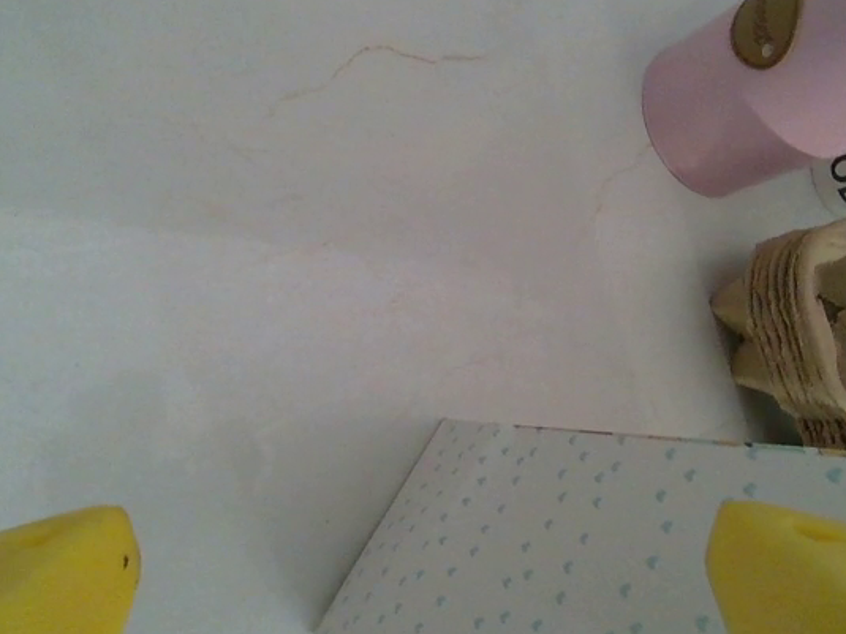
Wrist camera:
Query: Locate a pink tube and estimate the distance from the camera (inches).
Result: (775, 68), 12.2 inches
